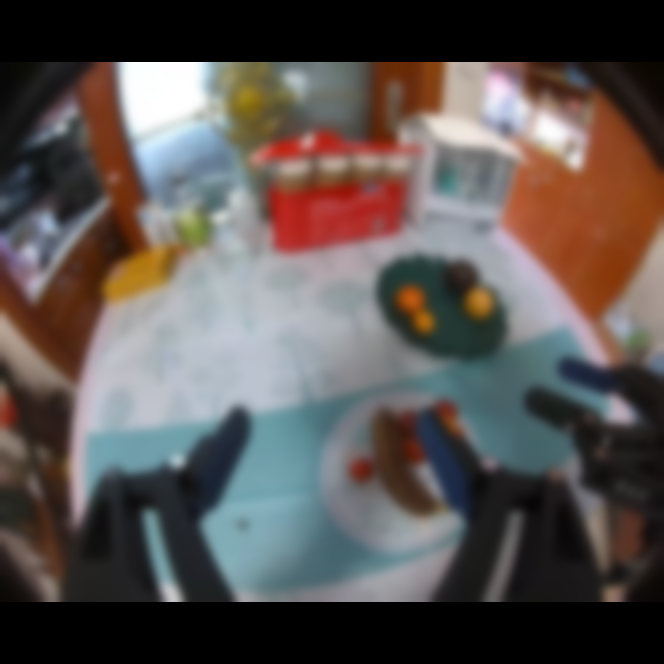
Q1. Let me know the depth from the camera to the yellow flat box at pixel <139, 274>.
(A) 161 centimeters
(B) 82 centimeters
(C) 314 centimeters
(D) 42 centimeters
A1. D

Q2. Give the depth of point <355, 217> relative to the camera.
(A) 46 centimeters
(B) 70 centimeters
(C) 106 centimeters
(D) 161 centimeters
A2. A

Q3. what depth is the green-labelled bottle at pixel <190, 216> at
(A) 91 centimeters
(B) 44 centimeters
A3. B

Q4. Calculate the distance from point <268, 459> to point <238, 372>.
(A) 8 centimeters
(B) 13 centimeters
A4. B

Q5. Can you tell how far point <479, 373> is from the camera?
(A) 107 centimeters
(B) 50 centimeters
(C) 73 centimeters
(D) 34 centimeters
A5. D

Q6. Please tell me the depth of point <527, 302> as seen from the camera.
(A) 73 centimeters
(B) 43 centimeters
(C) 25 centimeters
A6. B

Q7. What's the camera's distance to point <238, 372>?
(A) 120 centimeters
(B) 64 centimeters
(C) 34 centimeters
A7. C

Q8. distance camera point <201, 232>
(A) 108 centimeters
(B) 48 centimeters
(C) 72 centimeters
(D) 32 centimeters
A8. B

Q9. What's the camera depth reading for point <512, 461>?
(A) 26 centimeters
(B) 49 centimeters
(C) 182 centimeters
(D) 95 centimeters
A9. A

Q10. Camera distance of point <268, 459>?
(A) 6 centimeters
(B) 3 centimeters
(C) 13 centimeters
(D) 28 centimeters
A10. D

